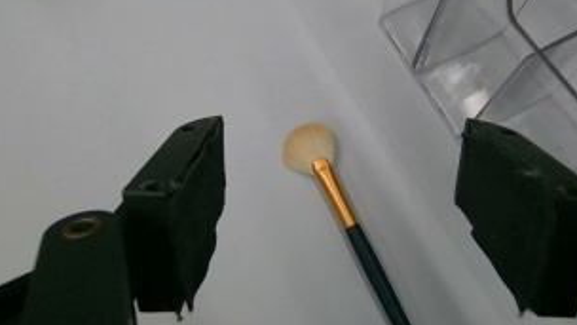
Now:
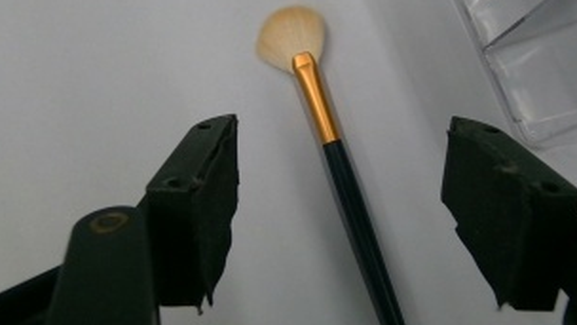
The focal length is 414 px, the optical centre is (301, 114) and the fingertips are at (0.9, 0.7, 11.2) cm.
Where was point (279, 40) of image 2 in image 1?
[300, 150]
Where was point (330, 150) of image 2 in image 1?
[351, 233]
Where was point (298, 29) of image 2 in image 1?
[314, 140]
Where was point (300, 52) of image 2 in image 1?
[318, 157]
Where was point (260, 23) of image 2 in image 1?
[284, 138]
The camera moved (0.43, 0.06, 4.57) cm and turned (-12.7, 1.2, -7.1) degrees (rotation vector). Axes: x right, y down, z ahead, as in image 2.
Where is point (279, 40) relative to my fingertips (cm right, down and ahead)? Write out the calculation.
In image 1: (300, 150)
Lens distortion: small
Corrected for the turn = (300, 150) rotated by (12.7, -1.2, 7.1) degrees = (293, 57)
Shift in y = 57 - 40 = 17 px
Pixels from centre = 57 - 114 = -57 px
Depth = (focal length · move down - pixels from centre · move ahead) / shift = (414 · 0.06 - (-57) · 4.57) / 17 = (24.84 - (-260.49)) / 17 = 285.33 / 17 = 16.8 cm
Right of the camera = (x - centre x) · depth / focal length = (279 - 301) · 16.8 / 414 = -0.9 cm
Down from the camera = (y - centre y) · depth / focal length = (40 - 114) · 16.8 / 414 = -3.0 cm
From the fingertips = (right, down, depth) - fingertips = (-0.9, -3.0, 16.8) - (0.9, 0.7, 11.2) = (-1.8, -3.7, 5.6) cm
Between the fingers? no
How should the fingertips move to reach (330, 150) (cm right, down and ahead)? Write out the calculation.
In image 1: (351, 233)
Lens distortion: small
Corrected for the turn = (351, 233) rotated by (12.7, -1.2, 7.1) degrees = (332, 143)
Shift in y = 143 - 150 = -7 px, too small to triangulate
Estimated depth ≈ 15.1 cm
Right of the camera = (x - centre x) · depth / focal length = (330 - 301) · 15.1 / 414 = 1.1 cm
Down from the camera = (y - centre y) · depth / focal length = (150 - 114) · 15.1 / 414 = 1.3 cm
From the fingertips = (right, down, depth) - fingertips = (1.1, 1.3, 15.1) - (0.9, 0.7, 11.2) = (0.2, 0.6, 3.9) cm
Between the fingers? no
